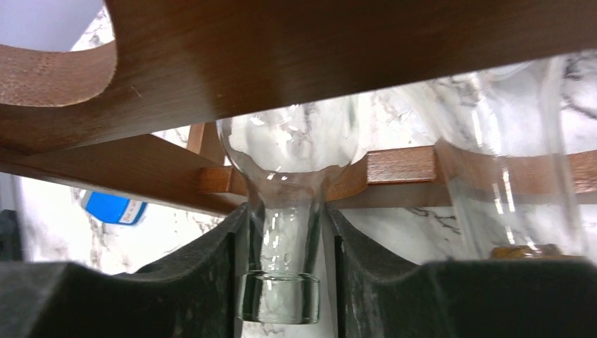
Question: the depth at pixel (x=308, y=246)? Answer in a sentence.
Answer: The estimated depth of pixel (x=308, y=246) from the camera is 0.117 m.

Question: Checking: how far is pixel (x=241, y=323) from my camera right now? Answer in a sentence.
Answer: Measured from the camera, pixel (x=241, y=323) is 0.113 m away.

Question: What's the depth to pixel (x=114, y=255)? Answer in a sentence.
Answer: The range from the camera to pixel (x=114, y=255) is 0.245 m.

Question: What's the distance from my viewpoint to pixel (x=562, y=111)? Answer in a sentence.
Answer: Pixel (x=562, y=111) appears at a camera distance of 0.133 m.

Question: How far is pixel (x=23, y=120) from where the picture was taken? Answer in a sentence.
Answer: From where the picture was taken, pixel (x=23, y=120) is about 0.072 m away.

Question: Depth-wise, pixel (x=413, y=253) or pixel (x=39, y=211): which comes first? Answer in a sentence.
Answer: Depth-wise, of pixel (x=413, y=253) and pixel (x=39, y=211), the nearer is pixel (x=413, y=253).

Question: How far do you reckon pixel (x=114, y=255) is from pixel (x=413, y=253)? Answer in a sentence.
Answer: The Euclidean distance from pixel (x=114, y=255) to pixel (x=413, y=253) measures 0.230 m.

